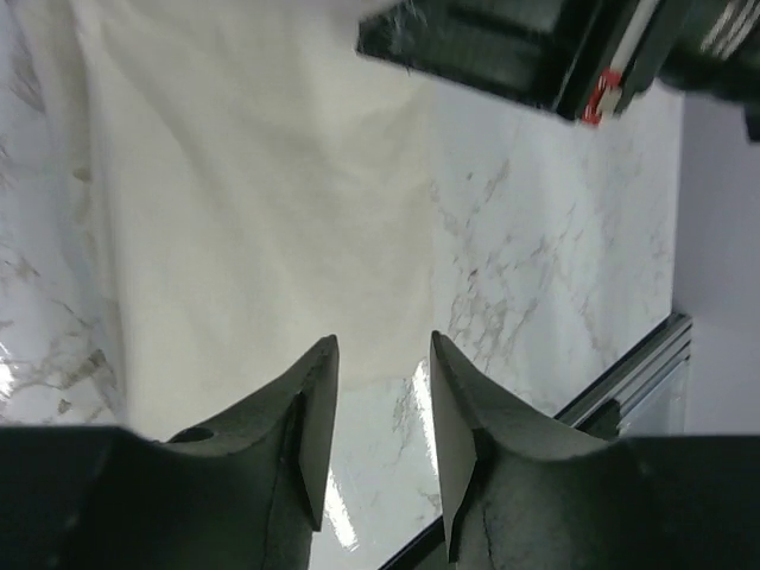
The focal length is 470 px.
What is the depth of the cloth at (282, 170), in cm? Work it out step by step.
True span ≈ 22.1 cm
Endpoints: (82, 222), (431, 133)
Apparent span = sqrt((431 - 82)^2 + (222 - 133)^2) = 360 px
Depth = focal length * true span / apparent span = 470 * 22.1 / 360 = 28.9 cm
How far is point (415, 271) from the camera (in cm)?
35.4
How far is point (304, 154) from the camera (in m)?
0.280
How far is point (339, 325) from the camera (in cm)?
32.2
